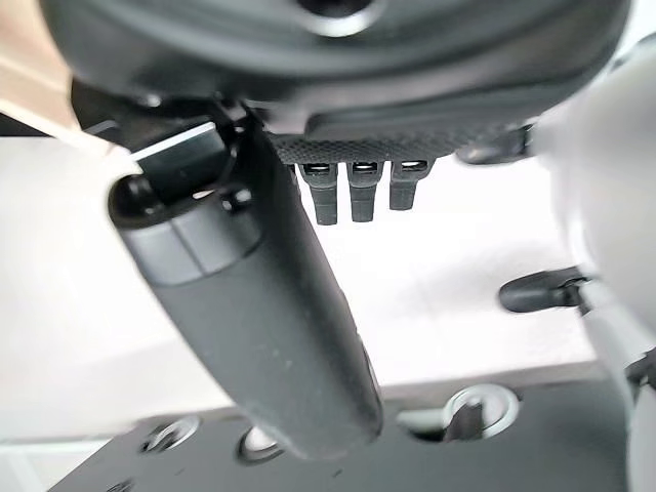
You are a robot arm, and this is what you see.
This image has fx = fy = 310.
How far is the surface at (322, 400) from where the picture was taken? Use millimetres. around 81 millimetres
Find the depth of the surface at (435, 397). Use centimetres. around 65.1 centimetres
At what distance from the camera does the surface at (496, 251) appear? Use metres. around 0.546 metres
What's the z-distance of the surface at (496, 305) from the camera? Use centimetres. around 56.7 centimetres
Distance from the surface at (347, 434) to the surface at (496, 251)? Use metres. around 0.545 metres
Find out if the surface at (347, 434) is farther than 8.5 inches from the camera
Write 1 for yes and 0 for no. 0
